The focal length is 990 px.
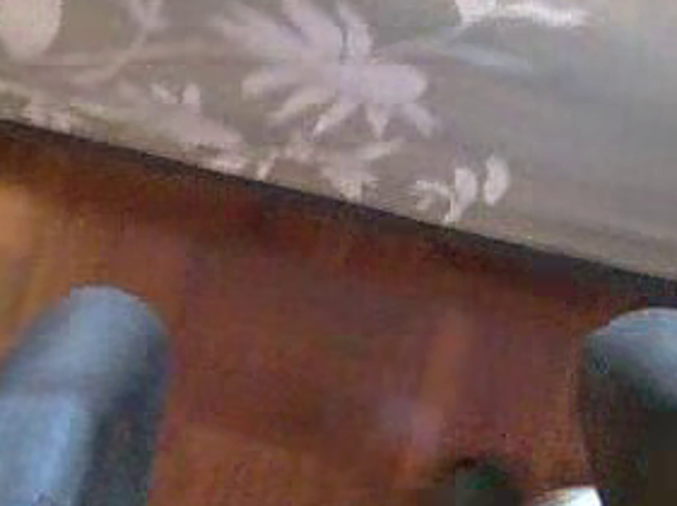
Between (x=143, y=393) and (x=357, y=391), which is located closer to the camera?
(x=143, y=393)

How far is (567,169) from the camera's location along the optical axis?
0.373 metres

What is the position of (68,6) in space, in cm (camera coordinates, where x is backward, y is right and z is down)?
(-35.6, -9.9, -9.0)

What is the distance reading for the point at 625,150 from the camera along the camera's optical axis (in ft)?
1.148

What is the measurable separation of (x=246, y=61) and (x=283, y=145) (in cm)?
5.7

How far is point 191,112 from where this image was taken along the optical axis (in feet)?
1.329

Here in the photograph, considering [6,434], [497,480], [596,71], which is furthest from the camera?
[497,480]

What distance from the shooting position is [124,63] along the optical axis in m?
0.383

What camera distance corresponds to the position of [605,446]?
10.1 centimetres

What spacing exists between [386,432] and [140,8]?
15.46 inches

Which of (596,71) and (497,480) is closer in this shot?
(596,71)

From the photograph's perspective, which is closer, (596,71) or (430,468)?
(596,71)

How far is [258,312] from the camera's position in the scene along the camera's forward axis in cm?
67.0

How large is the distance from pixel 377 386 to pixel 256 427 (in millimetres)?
87

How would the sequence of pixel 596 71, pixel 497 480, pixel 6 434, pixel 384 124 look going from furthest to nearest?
pixel 497 480, pixel 384 124, pixel 596 71, pixel 6 434

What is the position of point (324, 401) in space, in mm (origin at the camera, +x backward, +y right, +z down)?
(-667, -12, 101)

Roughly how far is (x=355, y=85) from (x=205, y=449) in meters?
0.376

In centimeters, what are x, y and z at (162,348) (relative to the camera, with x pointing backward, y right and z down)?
(-10.0, -1.8, 1.0)

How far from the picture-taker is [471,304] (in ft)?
2.192

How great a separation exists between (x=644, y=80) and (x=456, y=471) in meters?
0.395

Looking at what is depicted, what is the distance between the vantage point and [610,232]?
405 mm

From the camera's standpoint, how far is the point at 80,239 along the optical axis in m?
0.671

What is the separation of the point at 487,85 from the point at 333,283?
0.345 meters
